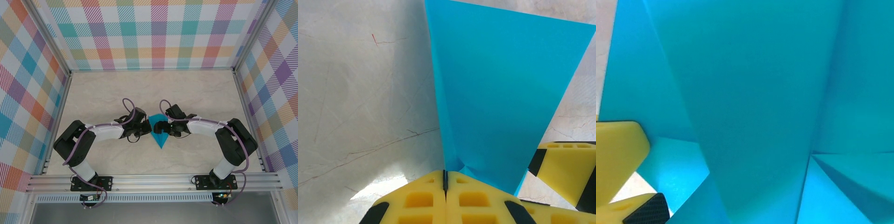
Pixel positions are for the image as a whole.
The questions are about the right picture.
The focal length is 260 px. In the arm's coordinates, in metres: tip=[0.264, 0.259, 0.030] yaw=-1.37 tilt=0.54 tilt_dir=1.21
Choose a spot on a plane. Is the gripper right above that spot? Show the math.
Plane: at (770, 81)
Spot straight below the gripper: (793, 196)
Error right in the image ≈ -0.005 m
Error up in the image ≈ 0.044 m
Image right, in the arm's axes = (cos(yaw), sin(yaw)) = (cos(-1.37), sin(-1.37)) = (0.199, -0.980)
Image up, in the arm's axes = (-sin(yaw), cos(yaw)) = (0.980, 0.199)
Move = error right * image right + error up * image up = -0.005 * (0.199, -0.980) + 0.044 * (0.980, 0.199) = (0.042, 0.014) m
New position = tip + move = (0.264, 0.259) + (0.042, 0.014) = (0.306, 0.273) m
Distance to move = sqrt(0.042^2 + 0.014^2) = 0.044 m
Lined up (within 0.02 m)? 0.044 >= 0.02, so no
